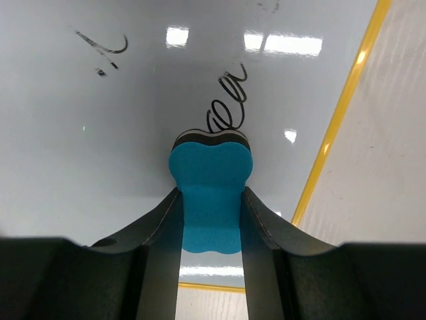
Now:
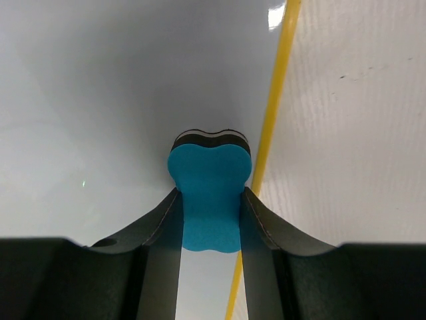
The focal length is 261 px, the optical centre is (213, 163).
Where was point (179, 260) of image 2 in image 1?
on the gripper
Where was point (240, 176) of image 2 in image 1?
moved
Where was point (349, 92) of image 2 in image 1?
out of view
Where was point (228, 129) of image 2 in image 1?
moved
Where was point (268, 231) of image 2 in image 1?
on the gripper
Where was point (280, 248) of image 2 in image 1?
on the gripper
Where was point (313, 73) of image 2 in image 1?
out of view
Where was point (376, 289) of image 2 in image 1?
on the gripper
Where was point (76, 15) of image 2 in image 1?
out of view
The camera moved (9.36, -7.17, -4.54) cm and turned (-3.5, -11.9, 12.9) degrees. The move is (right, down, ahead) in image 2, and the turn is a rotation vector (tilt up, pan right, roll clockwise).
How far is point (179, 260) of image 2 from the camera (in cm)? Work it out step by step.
Match in image 1: it moves with the camera, so can't triangulate
Depth by eye ~ 12.2 cm
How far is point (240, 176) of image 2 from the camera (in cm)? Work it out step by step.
Match in image 1: it moved, so can't triangulate
Depth by eye ~ 13.1 cm
